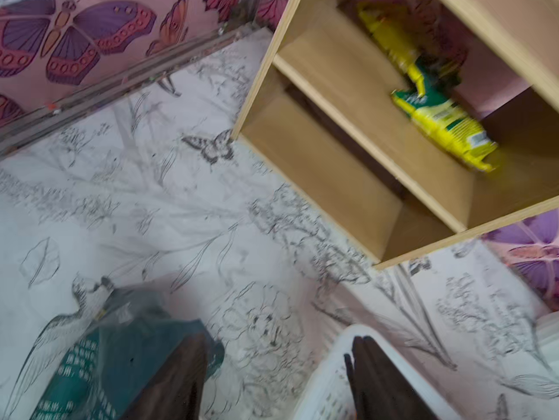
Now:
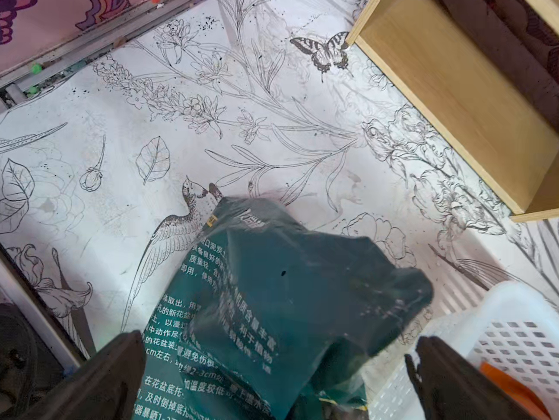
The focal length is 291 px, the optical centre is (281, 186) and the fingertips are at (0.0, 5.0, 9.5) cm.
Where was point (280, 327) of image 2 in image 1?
[124, 405]
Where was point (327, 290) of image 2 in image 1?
[160, 368]
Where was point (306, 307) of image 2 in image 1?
[144, 384]
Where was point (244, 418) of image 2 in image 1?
out of view
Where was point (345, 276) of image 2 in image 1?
[168, 357]
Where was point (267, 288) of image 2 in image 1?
[120, 376]
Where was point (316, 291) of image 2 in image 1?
[152, 370]
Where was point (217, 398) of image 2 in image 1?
out of view
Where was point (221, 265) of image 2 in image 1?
[94, 360]
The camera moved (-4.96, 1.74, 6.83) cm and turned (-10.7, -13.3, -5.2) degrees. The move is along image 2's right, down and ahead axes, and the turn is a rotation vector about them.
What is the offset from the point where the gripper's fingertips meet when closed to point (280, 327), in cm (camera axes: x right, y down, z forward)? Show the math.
In image 1: (124, 405)
Lens distortion: small
Without the rotation = (124, 405) rotated by (10.7, 13.3, 5.2) degrees = (201, 306)
Shift in x = 201 − 280 = -79 px
Pixels from centre = 201 − 281 = -80 px
Depth = (focal length × move right − pixels from centre × move ahead) ÷ shift = (291 × (-4.96) − (-80) × 6.83) ÷ (-79) = (-1443.36 − (-546.4)) ÷ (-79) = -896.96 ÷ (-79) = 11.4 cm
Right of the camera ≈ 0.0 cm
Down from the camera ≈ 5.1 cm
From the fingertips = (right, down, depth) − fingertips = (0.0, 5.1, 11.4) − (0.0, 5.0, 9.5) = (0.0, 0.1, 1.9) cm
Between the fingers? no
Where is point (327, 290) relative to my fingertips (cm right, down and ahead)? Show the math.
In image 1: (160, 368)
Lens distortion: small
Without the rotation = (160, 368) rotated by (10.7, 13.3, 5.2) degrees = (229, 284)
Shift in x = 229 − 327 = -98 px
Pixels from centre = 229 − 281 = -52 px
Depth = (focal length × move right − pixels from centre × move ahead) ÷ shift = (291 × (-4.96) − (-52) × 6.83) ÷ (-98) = (-1443.36 − (-355.16)) ÷ (-98) = -1088.2 ÷ (-98) = 11.1 cm
Right of the camera ≈ 1.8 cm
Down from the camera ≈ 3.7 cm
From the fingertips = (right, down, depth) − fingertips = (1.8, 3.7, 11.1) − (0.0, 5.0, 9.5) = (1.8, -1.3, 1.6) cm
Between the fingers? no
